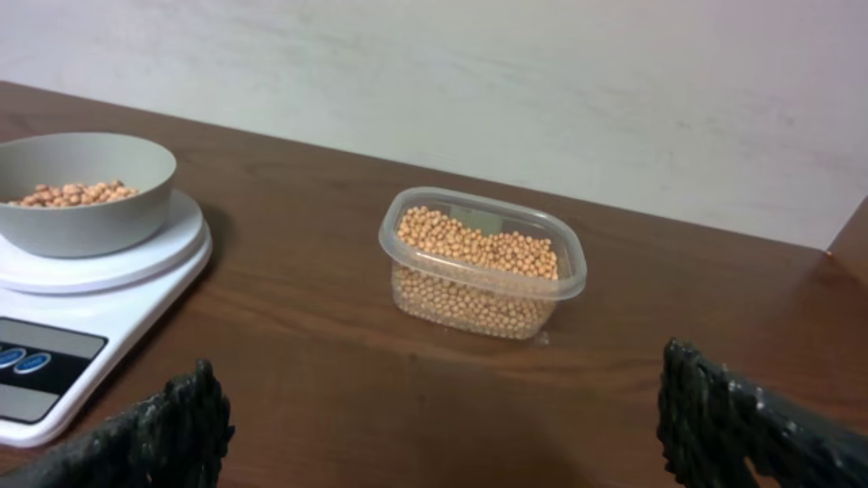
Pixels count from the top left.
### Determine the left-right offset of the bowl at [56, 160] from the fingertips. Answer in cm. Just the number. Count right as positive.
-28.8

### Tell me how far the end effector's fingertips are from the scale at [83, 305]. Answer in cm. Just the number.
28.9

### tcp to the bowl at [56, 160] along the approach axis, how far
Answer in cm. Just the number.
25.5

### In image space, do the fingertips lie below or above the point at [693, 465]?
above

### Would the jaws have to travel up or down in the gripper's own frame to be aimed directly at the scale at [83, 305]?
down

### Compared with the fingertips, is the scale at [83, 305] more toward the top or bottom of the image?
top

